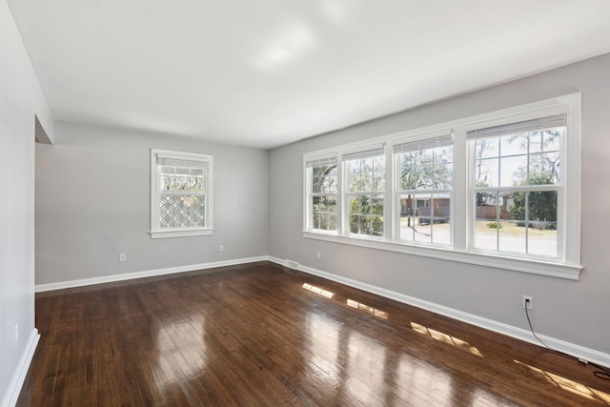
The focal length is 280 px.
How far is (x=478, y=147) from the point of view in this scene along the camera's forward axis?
3160mm

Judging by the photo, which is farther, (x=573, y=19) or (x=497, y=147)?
(x=497, y=147)

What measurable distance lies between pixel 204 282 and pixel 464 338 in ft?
12.3

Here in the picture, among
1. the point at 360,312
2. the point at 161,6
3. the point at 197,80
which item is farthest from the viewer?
the point at 360,312

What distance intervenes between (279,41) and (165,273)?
4.58 m

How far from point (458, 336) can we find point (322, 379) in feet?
5.08

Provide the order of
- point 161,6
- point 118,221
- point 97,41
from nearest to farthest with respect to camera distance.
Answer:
point 161,6 < point 97,41 < point 118,221

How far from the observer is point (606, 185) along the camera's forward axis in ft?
7.66

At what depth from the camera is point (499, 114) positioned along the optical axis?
2916 millimetres

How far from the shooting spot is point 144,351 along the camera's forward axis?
254 centimetres

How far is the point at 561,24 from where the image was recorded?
6.51 ft

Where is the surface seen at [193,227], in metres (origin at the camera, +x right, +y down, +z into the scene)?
(-2.19, 0.47, 5.54)

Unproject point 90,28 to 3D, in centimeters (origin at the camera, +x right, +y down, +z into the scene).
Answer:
(-157, -128, 206)

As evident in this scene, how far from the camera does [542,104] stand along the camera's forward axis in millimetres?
2646

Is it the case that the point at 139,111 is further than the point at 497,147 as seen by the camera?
Yes

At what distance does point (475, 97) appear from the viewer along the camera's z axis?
3.12 meters

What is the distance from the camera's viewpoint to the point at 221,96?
334 centimetres

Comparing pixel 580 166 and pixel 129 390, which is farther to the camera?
pixel 580 166

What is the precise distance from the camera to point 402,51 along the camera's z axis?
235 centimetres

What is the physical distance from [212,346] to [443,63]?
332 cm

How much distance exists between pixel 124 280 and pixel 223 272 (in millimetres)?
1610

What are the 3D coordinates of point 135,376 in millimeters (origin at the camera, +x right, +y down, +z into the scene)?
(-1300, 1325, 2174)

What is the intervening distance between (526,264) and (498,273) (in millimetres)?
276
